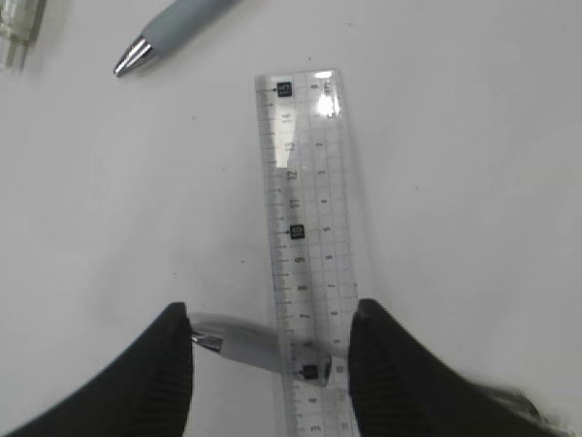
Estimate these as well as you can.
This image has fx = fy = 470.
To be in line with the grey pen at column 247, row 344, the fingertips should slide 0.7cm to the left.
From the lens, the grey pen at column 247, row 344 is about 17.5cm away.
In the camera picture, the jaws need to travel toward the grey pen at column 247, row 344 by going down.
